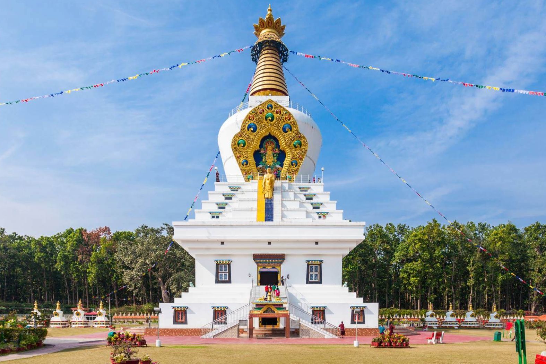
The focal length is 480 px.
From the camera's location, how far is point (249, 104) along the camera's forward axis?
43.9 meters

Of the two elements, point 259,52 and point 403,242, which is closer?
point 259,52

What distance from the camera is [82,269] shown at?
65.2m

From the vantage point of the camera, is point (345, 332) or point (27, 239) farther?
point (27, 239)

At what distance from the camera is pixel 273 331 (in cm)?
2931

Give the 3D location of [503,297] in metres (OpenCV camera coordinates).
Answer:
(29.97, 15.12, 63.80)

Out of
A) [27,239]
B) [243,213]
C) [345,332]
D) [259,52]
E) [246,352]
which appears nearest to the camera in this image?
[246,352]

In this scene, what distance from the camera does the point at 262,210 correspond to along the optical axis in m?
37.1

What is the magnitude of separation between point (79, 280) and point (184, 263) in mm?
22505

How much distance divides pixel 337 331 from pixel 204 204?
14.3 meters

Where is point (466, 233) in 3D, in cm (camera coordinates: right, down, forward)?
(2322, 613, 5860)

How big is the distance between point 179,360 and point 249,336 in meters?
9.50

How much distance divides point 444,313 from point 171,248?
3054 cm

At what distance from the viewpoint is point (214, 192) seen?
39.0 meters

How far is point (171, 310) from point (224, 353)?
37.4 feet

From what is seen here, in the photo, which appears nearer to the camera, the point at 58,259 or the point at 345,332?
the point at 345,332

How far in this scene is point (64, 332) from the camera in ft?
115

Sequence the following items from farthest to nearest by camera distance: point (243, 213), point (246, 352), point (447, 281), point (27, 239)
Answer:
point (27, 239), point (447, 281), point (243, 213), point (246, 352)

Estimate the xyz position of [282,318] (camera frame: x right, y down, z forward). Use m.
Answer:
(0.59, 8.49, 30.01)

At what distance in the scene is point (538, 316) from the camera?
46.5 m

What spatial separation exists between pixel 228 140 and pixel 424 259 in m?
26.9

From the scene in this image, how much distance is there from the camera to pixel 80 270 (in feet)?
215

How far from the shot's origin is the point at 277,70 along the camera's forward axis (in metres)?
46.7
